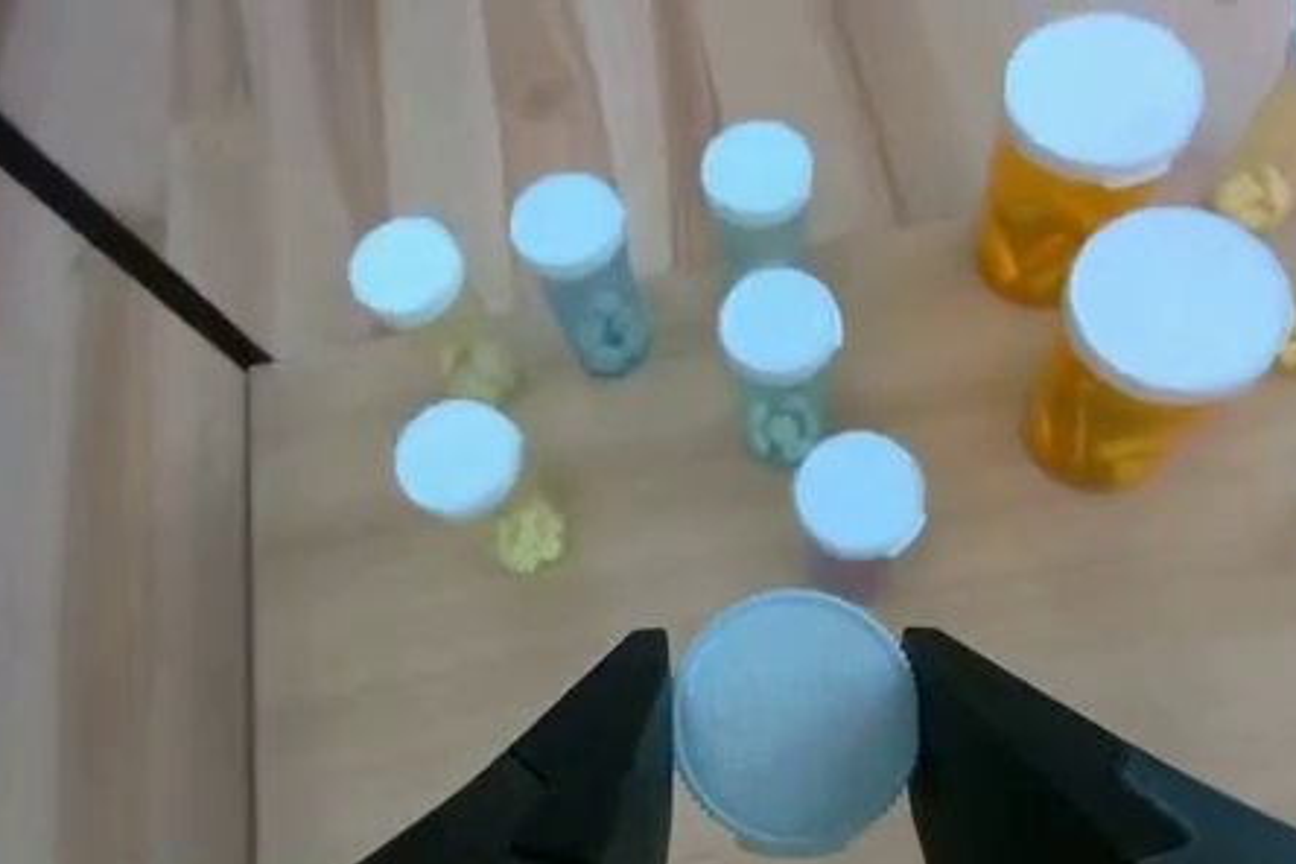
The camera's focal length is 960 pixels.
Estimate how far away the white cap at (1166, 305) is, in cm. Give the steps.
Actual size ≈ 4.5 cm
Endpoints: (1066, 305), (1291, 305)
Apparent size = 1291 − 1066 = 225 px
Depth = focal length × actual size / apparent size = 960 × 4.5 / 225 = 19.2 cm
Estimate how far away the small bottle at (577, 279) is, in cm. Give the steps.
Actual size ≈ 2.3 cm
Endpoints: (548, 296), (626, 252)
Apparent size = √((626 − 548)² + (296 − 252)²) = 90 px
Depth = focal length × actual size / apparent size = 960 × 2.3 / 90 = 24.5 cm
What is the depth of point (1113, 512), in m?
0.251
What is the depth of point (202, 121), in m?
0.384
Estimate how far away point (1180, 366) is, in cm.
19.2
